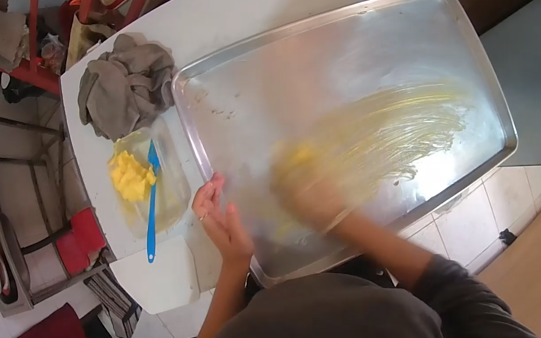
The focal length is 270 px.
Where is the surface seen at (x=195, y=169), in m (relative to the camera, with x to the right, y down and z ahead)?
(-0.125, 0.003, 0.442)

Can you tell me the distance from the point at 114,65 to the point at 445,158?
23.53 inches

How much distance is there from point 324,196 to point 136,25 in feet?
1.581

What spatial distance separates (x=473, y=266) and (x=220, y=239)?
148.8 centimetres

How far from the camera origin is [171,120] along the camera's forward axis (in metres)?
0.448

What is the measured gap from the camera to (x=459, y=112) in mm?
436

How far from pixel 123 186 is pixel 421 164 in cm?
51.5

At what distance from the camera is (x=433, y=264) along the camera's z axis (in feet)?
1.028

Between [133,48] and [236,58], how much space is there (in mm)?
182

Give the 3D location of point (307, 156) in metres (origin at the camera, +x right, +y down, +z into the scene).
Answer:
(0.056, -0.019, 0.409)

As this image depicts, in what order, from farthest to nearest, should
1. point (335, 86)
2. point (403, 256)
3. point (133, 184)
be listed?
point (335, 86) > point (133, 184) > point (403, 256)

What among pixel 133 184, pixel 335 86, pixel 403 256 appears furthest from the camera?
pixel 335 86

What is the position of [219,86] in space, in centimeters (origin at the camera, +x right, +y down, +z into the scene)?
(-8.9, -13.5, 44.0)

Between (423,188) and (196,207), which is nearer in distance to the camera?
(196,207)

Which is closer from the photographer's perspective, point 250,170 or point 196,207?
point 196,207

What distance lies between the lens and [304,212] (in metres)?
0.404

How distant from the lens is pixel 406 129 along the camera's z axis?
0.435m

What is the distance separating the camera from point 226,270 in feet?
1.236

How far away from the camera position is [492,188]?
1187 millimetres

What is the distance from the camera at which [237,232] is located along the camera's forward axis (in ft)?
1.158

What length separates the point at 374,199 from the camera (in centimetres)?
43.8

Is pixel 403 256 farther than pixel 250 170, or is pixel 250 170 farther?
pixel 250 170

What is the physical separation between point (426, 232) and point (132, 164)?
1.344 m
